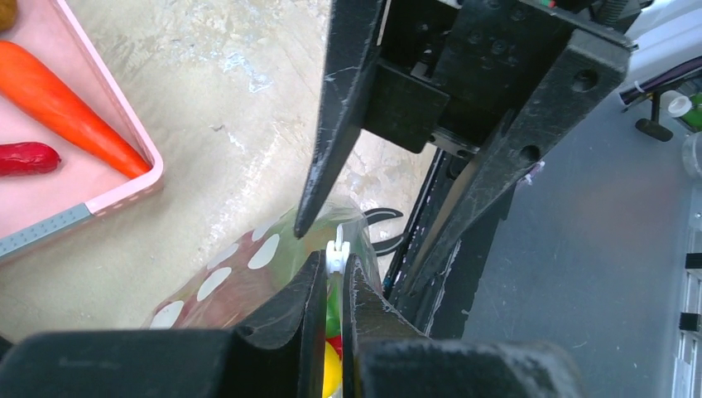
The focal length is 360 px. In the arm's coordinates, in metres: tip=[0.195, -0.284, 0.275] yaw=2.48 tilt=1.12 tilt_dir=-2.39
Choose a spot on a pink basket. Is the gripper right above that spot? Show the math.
Pink basket: pixel (52, 202)
Going straight down, the gripper lands at: (270, 281)
Error right in the image ≈ -0.209 m
Error up in the image ≈ 0.068 m
Image right, in the arm's axes = (cos(yaw), sin(yaw)) = (cos(2.48), sin(2.48)) = (-0.789, 0.614)
Image up, in the arm's axes = (-sin(yaw), cos(yaw)) = (-0.614, -0.789)
Move = error right × image right + error up × image up = -0.209 × (-0.789, 0.614) + 0.068 × (-0.614, -0.789) = (0.123, -0.182) m
Target = tip + move = (0.195, -0.284) + (0.123, -0.182) = (0.318, -0.466) m
Distance to move = √(0.123² + (-0.182)²) = 0.220 m
Lined up (within 0.02 m)? 0.220 ≥ 0.02, so no
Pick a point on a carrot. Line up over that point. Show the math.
Carrot: pixel (35, 90)
Going straight down, the gripper lands at: (270, 281)
Error right in the image ≈ -0.222 m
Error up in the image ≈ 0.159 m
Image right, in the arm's axes = (cos(yaw), sin(yaw)) = (cos(2.48), sin(2.48)) = (-0.789, 0.614)
Image up, in the arm's axes = (-sin(yaw), cos(yaw)) = (-0.614, -0.789)
Move = error right × image right + error up × image up = -0.222 × (-0.789, 0.614) + 0.159 × (-0.614, -0.789) = (0.078, -0.262) m
Target = tip + move = (0.195, -0.284) + (0.078, -0.262) = (0.273, -0.546) m
Distance to move = √(0.078² + (-0.262)²) = 0.273 m
Lined up before moving (within 0.02 m)? 0.273 ≥ 0.02, so no
